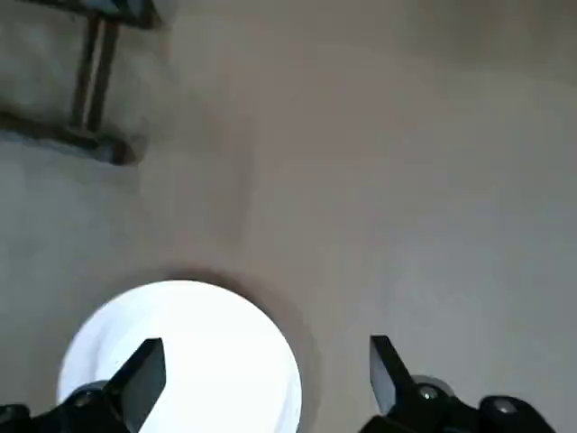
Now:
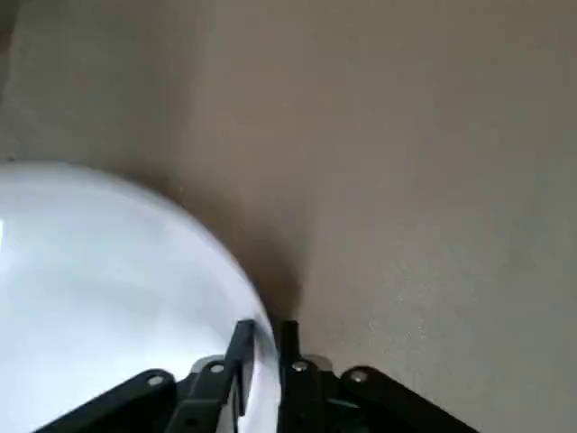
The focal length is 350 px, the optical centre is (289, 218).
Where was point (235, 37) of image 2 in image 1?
[260, 154]
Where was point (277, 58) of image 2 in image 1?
[283, 163]
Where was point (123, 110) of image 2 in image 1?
[201, 195]
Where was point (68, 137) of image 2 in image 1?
[173, 211]
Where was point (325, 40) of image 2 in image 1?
[308, 152]
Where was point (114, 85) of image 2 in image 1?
[196, 182]
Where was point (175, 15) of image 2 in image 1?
[227, 144]
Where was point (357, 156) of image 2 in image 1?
[329, 214]
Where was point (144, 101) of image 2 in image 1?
[212, 190]
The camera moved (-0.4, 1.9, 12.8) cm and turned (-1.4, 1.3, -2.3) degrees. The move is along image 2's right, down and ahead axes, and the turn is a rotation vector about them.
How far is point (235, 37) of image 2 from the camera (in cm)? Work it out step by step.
In image 1: (260, 154)
Lens distortion: small
Corrected for the turn = (260, 154) rotated by (1.4, -1.3, 2.3) degrees = (255, 144)
Parallax in y = 144 - 37 = 107 px
Pixels from centre = 144 - 218 = -74 px
Depth = (focal length * move down - pixels from centre * move ahead) / parallax = (350 * 1.9 - (-74) * 12.8) / 107 = (665 - (-947.2)) / 107 = 1612.2 / 107 = 15.1 cm
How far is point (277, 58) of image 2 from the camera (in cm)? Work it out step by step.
In image 1: (283, 163)
Lens distortion: small
Corrected for the turn = (283, 163) rotated by (1.4, -1.3, 2.3) degrees = (277, 154)
Parallax in y = 154 - 58 = 96 px
Pixels from centre = 154 - 218 = -64 px
Depth = (focal length * move down - pixels from centre * move ahead) / parallax = (350 * 1.9 - (-64) * 12.8) / 96 = (665 - (-819.2)) / 96 = 1484.2 / 96 = 15.5 cm
